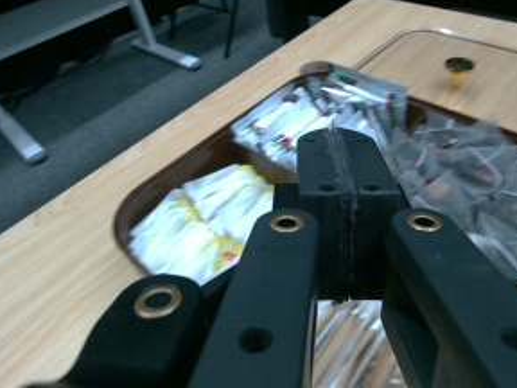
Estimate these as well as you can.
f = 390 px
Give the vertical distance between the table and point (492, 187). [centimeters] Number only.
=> 6.3
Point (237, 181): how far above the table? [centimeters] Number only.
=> 3.3
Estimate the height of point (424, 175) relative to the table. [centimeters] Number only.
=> 5.6
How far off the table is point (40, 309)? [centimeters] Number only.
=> 0.0
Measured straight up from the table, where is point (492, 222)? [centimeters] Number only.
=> 5.7
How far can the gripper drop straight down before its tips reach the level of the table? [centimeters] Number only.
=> 18.0
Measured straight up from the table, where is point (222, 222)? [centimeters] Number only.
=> 3.6
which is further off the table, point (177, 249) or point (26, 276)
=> point (177, 249)
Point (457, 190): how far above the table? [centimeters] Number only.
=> 6.8
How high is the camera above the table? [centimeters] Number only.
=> 26.6
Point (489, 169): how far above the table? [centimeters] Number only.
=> 6.9
